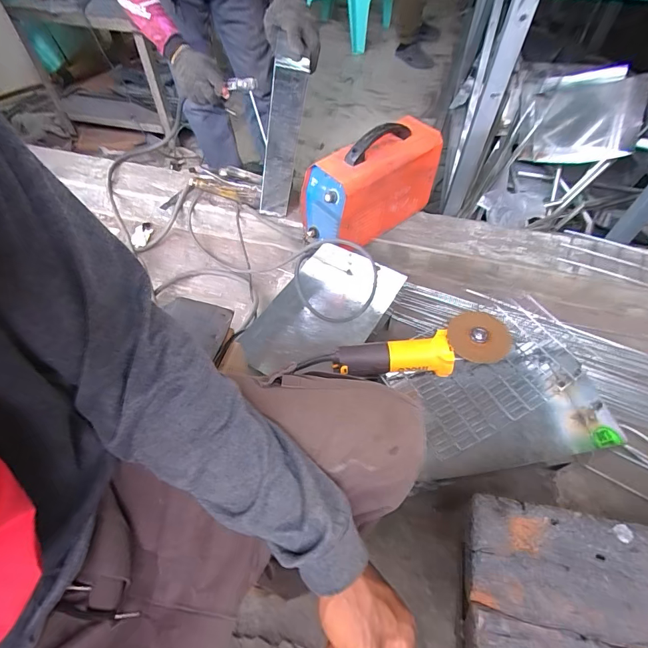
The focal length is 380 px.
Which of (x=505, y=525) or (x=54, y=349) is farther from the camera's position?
(x=505, y=525)

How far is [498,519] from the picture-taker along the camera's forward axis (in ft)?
1.205

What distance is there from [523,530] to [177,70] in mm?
1200

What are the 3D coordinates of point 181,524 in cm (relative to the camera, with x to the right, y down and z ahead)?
(-13.5, 19.0, 34.7)

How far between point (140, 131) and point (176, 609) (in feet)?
6.753

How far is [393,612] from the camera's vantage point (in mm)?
299

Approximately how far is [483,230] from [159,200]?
90.8cm

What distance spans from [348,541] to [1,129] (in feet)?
1.161

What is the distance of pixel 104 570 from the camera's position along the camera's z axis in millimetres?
316

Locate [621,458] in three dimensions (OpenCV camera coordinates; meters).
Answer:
(0.592, 0.270, 0.771)

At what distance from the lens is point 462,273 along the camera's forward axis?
3.380 feet

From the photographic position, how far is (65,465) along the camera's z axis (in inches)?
11.10

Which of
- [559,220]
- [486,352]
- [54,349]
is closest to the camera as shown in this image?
[54,349]

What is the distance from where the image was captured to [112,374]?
10.24 inches

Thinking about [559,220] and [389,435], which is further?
[559,220]

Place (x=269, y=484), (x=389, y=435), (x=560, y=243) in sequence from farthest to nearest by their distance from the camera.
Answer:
(x=560, y=243), (x=389, y=435), (x=269, y=484)

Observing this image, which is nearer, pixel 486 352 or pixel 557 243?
pixel 486 352

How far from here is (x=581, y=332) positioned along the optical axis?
958mm

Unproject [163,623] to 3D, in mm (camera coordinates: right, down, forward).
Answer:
(-138, 258, 313)

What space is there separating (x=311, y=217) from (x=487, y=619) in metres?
0.842

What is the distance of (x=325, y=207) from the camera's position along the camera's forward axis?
0.896 m

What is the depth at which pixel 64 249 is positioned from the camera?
0.217m

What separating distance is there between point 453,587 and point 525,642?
15.62 inches
